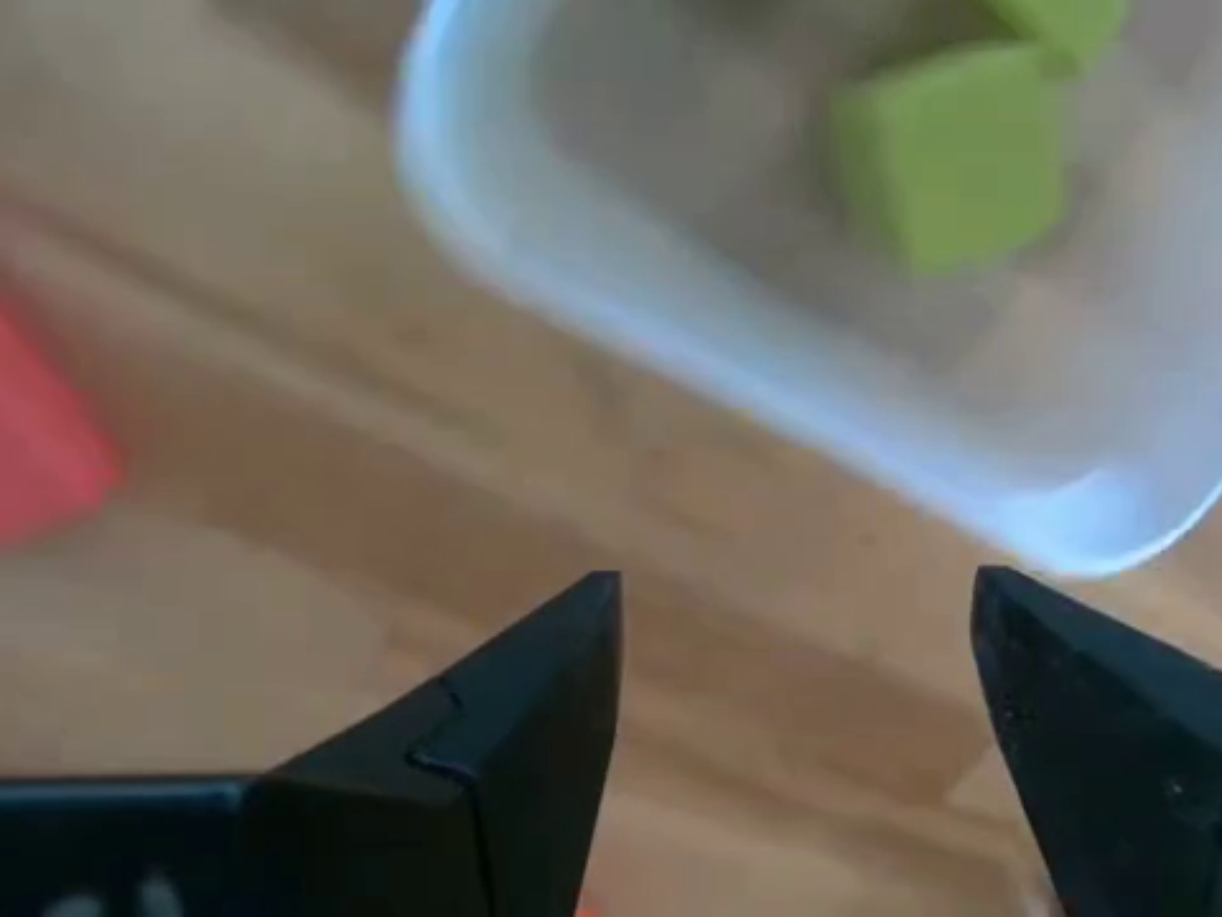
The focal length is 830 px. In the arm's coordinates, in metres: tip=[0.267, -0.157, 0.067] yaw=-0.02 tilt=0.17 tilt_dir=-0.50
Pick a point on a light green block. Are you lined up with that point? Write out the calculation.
Light green block: pixel (948, 123)
Going straight down, the gripper lands at: (725, 397)
Error right in the image ≈ 0.039 m
Error up in the image ≈ 0.055 m
Image right, in the arm's axes = (cos(yaw), sin(yaw)) = (cos(-0.02), sin(-0.02)) = (1.000, -0.020)
Image up, in the arm's axes = (-sin(yaw), cos(yaw)) = (0.020, 1.000)
Move = error right × image right + error up × image up = 0.039 × (1.000, -0.020) + 0.055 × (0.020, 1.000) = (0.040, 0.054) m
Target = tip + move = (0.267, -0.157) + (0.040, 0.054) = (0.307, -0.103) m
Length of the move = √(0.040² + 0.054²) = 0.067 m
Lined up (within 0.02 m)? 0.067 ≥ 0.02, so no
